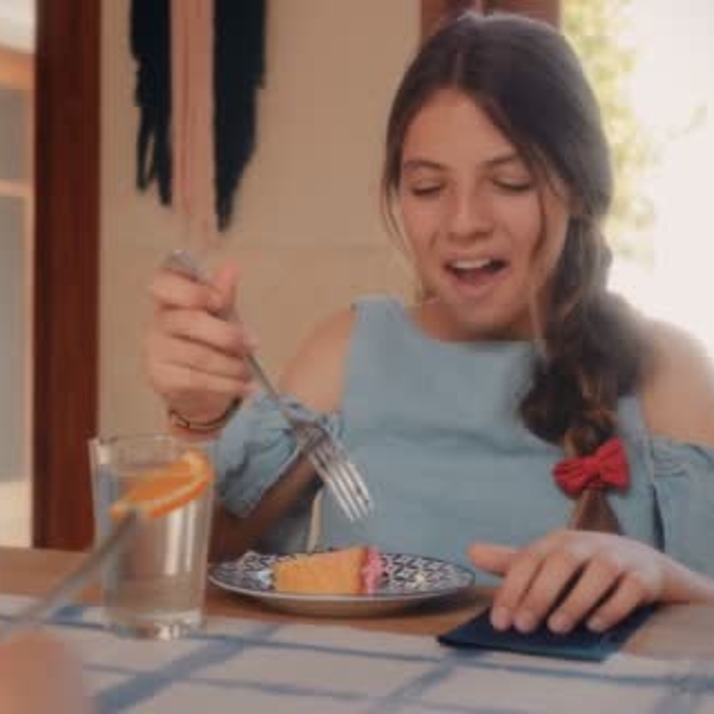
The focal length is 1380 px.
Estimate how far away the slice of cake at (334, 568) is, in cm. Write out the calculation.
Endpoints: (272, 573), (382, 570)
Actual size ~ 8.0 cm
Size in the image = sqrt((382 - 272)**2 + (573 - 570)**2) = 110 px
Distance from the camera = focal length * actual size / size in the image = 1380 * 8.0 / 110 = 100.4 cm
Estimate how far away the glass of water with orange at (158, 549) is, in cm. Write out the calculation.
Endpoints: (148, 434), (163, 640)
Actual size ~ 13.7 cm
Size in the image = sqrt((163 - 148)**2 + (640 - 434)**2) = 207 px
Distance from the camera = focal length * actual size / size in the image = 1380 * 13.7 / 207 = 91.3 cm
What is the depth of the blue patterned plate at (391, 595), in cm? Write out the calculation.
Endpoints: (211, 585), (474, 585)
Actual size ~ 19.7 cm
Size in the image = 474 - 211 = 263 px
Distance from the camera = focal length * actual size / size in the image = 1380 * 19.7 / 263 = 103.4 cm
